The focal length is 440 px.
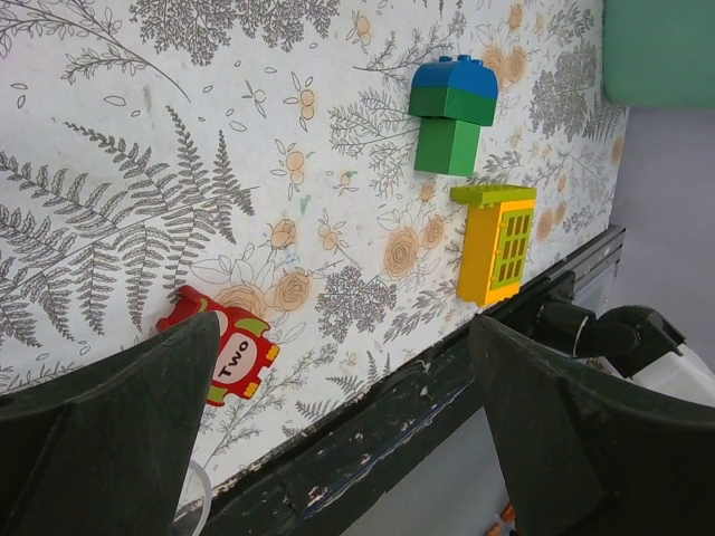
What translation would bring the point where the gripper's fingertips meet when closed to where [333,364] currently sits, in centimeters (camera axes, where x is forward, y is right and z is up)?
(18.2, -1.0, -5.2)

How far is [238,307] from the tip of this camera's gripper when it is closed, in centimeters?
12.7

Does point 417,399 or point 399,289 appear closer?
point 399,289

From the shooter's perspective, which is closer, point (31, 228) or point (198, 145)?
point (31, 228)

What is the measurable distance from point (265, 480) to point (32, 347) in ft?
0.635

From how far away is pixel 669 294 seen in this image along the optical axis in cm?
71.8

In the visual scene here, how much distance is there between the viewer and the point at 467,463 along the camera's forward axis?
0.563 metres

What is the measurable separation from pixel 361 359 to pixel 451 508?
13.62 inches

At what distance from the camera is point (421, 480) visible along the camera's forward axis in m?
0.488

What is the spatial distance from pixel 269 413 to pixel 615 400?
0.845 ft

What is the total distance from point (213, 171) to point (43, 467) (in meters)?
0.183

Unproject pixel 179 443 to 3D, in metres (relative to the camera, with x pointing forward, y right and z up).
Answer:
(0.118, -0.046, -0.046)

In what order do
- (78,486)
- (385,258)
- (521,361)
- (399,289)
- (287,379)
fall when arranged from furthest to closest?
(399,289) → (385,258) → (287,379) → (521,361) → (78,486)

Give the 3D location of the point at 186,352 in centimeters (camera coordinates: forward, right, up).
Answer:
(12.2, -4.5, -2.2)

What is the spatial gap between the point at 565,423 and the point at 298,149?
0.215 metres

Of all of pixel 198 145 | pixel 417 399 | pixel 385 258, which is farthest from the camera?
pixel 417 399

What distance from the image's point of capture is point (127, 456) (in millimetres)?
91

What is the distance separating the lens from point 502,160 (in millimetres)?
417

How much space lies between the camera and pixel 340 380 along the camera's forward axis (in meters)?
0.342

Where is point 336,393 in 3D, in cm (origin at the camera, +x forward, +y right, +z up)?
(34.3, -0.9, -9.5)

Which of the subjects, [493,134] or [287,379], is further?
[493,134]

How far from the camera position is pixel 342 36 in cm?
25.8

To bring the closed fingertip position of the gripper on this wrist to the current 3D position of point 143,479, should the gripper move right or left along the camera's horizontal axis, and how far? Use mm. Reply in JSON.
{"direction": "left", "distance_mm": 45}

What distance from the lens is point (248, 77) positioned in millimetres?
226

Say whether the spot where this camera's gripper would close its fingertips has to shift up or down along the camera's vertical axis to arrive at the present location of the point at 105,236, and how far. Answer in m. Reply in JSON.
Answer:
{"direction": "up", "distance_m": 0.035}

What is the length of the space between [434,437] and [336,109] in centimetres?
36.0

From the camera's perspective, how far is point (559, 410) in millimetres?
87
